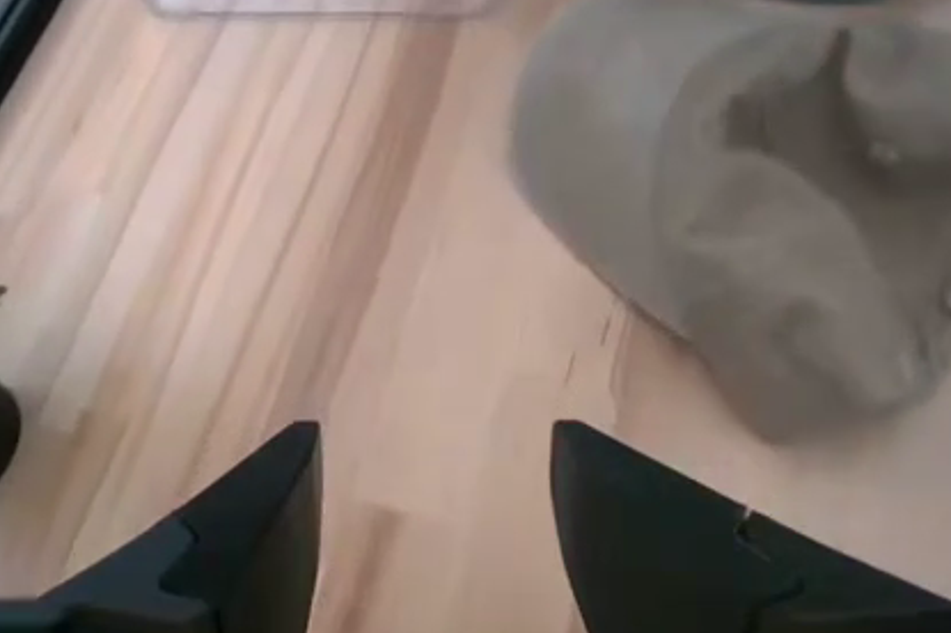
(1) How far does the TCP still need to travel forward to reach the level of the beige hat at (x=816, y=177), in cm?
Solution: 17.5 cm more.
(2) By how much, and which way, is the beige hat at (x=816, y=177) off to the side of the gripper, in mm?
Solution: About 151 mm to the right, I think.
